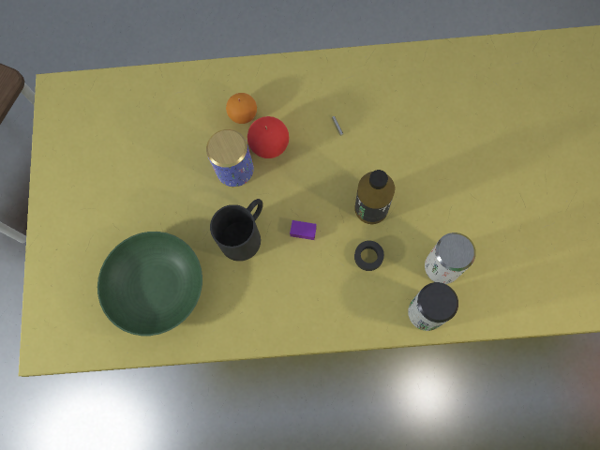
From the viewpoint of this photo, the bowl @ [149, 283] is 111.4 centimeters away.
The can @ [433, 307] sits 96.4 centimeters from the camera.
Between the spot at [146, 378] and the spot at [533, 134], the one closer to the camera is the spot at [533, 134].
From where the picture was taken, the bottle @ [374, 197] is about 101.4 centimeters away.
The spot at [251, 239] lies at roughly 104.1 centimeters from the camera.
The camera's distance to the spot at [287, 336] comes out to 108.1 centimeters.
